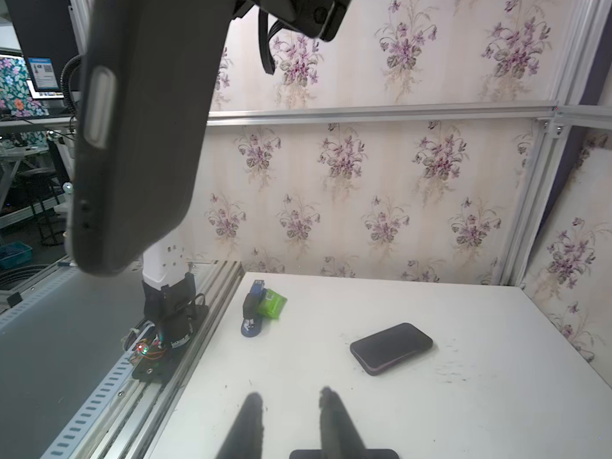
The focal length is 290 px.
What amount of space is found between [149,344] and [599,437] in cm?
71.8

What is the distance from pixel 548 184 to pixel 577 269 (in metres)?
0.180

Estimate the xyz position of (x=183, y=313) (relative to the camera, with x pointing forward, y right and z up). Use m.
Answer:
(0.564, -0.247, -0.158)

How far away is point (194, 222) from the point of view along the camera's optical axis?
0.837m

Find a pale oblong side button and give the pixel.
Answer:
(98, 107)

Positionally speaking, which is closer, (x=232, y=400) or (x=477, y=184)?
(x=232, y=400)

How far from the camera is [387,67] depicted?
0.666 metres

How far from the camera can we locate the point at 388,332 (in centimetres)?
59.3

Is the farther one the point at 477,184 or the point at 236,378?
the point at 477,184

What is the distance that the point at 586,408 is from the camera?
0.473 metres

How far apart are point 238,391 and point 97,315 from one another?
411 mm

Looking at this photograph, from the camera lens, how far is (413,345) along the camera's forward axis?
56.2cm

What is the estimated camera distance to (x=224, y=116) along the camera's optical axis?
69.1cm

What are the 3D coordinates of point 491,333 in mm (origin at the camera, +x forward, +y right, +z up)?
(613, 372, -198)

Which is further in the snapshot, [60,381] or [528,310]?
[528,310]

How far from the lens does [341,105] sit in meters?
0.698

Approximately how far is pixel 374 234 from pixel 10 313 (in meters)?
0.922

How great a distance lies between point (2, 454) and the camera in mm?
373
